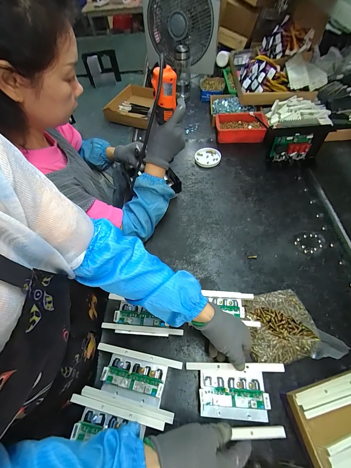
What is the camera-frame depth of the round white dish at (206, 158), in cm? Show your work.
Edge pixels: (194, 158), (221, 158)
True size across the line of sight ≈ 10.5 cm
Size in the image = 221 - 194 = 27 px
Focal length ≈ 210 px
Depth = focal length × true size / size in the image = 210 × 10.5 / 27 = 81.7 cm
